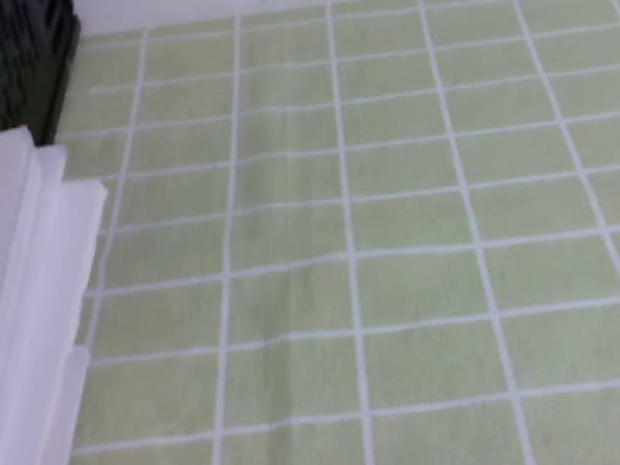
Pixel [460, 176] is at a depth of 420 mm.
In this photo, of pixel [269, 300] and pixel [107, 148], the one closer to the camera is pixel [269, 300].
Taking depth into account, pixel [551, 59] and pixel [460, 176] are 99 mm apart.
Between pixel [551, 59] and pixel [216, 271], the object deeper in the scene is pixel [551, 59].
Along the camera's viewing axis, pixel [570, 324] is 348 mm out.
The image puts pixel [216, 302] at a depth of 375 mm.
